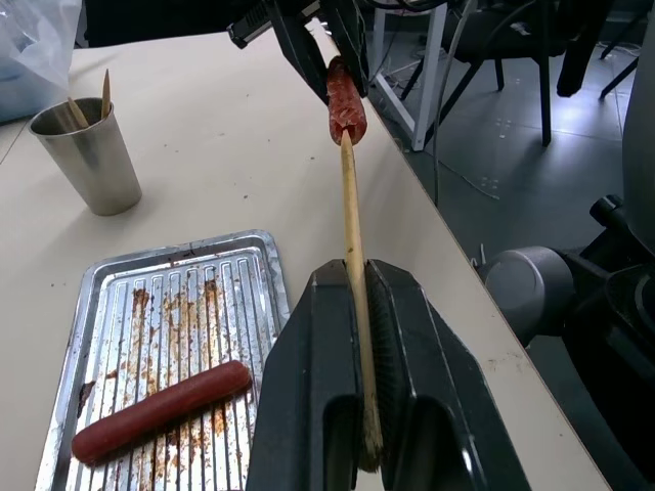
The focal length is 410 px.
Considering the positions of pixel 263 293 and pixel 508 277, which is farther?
pixel 508 277

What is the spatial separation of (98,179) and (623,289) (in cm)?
44.9

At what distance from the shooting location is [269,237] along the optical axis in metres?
0.307

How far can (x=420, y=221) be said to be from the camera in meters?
0.325

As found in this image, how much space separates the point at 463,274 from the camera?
0.941 feet

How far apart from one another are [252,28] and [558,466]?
1.063 ft

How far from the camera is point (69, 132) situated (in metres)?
0.336

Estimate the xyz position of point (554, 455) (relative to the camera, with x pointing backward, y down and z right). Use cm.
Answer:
(-20.2, 10.4, 11.8)

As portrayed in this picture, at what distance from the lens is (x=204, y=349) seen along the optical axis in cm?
25.3

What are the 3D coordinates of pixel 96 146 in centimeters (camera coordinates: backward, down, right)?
(-32.0, -8.0, -17.6)

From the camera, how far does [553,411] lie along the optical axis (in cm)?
21.7

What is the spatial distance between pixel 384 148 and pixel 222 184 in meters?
0.160

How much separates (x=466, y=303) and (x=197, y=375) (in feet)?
0.569

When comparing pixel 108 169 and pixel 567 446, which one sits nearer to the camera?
pixel 567 446

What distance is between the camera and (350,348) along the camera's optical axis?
64mm

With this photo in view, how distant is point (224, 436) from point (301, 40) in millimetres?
218

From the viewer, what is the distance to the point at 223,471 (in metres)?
0.203

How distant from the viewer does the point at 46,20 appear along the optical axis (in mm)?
472

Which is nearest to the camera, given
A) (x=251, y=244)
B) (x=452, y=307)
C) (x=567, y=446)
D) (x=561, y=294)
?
(x=567, y=446)

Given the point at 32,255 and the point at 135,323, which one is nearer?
the point at 135,323

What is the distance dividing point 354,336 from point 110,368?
0.767 feet

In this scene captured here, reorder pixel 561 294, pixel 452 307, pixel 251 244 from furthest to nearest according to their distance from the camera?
pixel 561 294 → pixel 251 244 → pixel 452 307

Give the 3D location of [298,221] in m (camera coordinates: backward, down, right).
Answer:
(-0.333, -0.022, -0.018)
